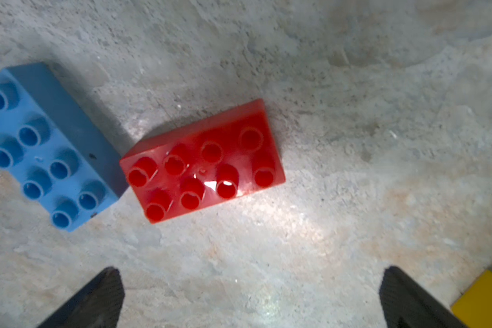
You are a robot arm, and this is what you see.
### In the gripper frame, what is the left/right and up/down move toward the red lego brick located at <212, 162>?
Options: 2 centimeters to the left, 3 centimeters down | 2 centimeters to the left, 3 centimeters up
2 centimeters to the left, 3 centimeters up

### distance left right from fingers to the blue brick located at <26, 119>?
Options: 9 centimeters to the right | 9 centimeters to the left
9 centimeters to the left

### Report the distance the red lego brick located at <212, 162> lies ahead of the fingertips along the gripper's heading.
Options: 3 centimeters | 4 centimeters
3 centimeters

### How far into the scene is the blue brick located at <26, 119>, counting from the camera?
Options: 2 centimeters | 5 centimeters | 1 centimeter | 11 centimeters
11 centimeters

